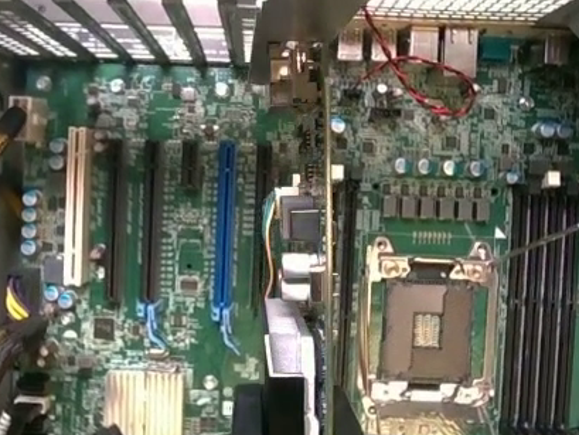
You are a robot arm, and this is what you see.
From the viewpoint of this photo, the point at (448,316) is 32 centimetres away.
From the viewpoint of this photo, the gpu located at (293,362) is 13 centimetres away.
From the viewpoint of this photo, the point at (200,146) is 31 centimetres away.
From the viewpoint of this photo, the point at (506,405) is 32 centimetres away.
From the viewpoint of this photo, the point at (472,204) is 31 centimetres away.
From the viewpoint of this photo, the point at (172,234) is 31 centimetres away.
